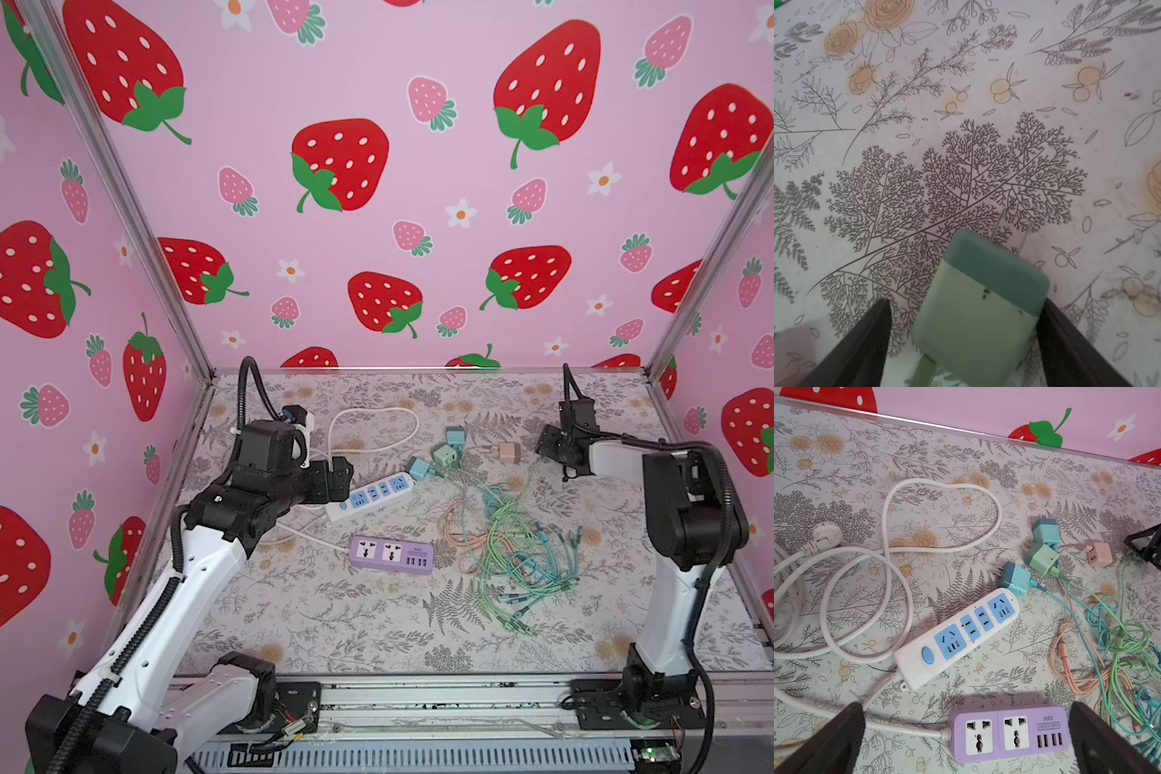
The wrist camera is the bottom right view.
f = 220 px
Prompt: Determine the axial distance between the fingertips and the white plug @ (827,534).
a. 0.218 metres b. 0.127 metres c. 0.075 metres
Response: a

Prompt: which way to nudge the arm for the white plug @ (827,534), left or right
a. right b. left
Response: b

